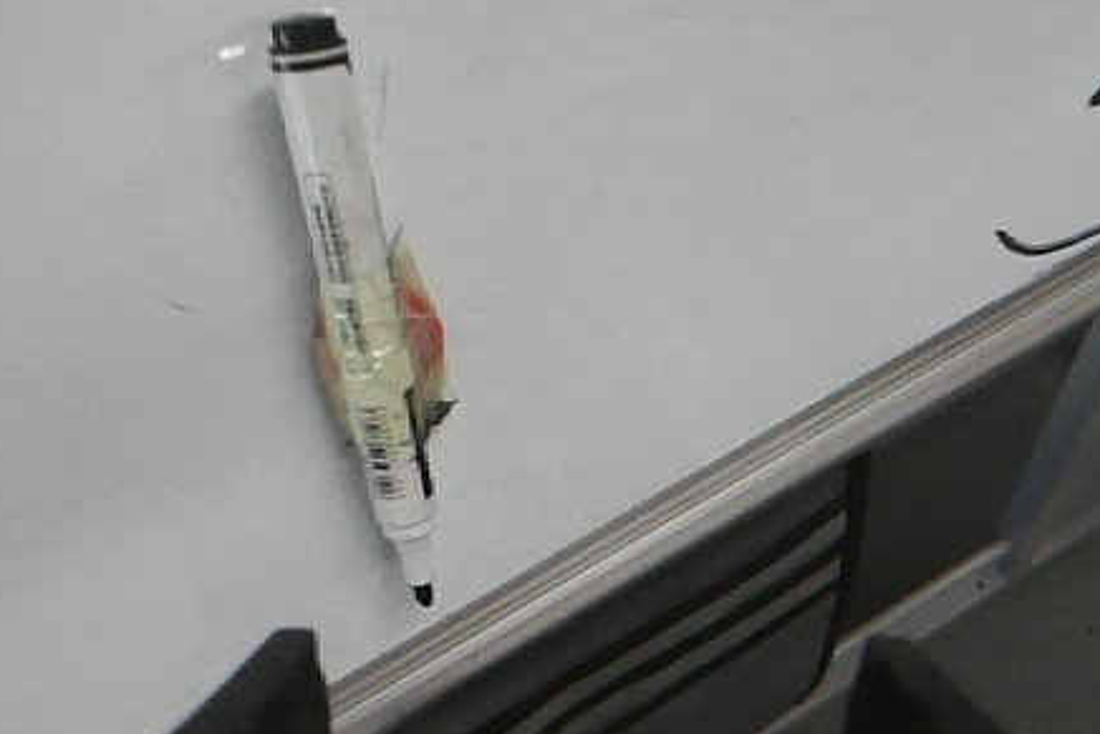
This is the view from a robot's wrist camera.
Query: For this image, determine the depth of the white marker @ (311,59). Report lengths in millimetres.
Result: Around 240 mm.
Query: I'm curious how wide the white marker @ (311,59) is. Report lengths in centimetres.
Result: Around 1.7 cm.
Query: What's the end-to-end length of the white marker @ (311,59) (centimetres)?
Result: Around 13.7 cm.
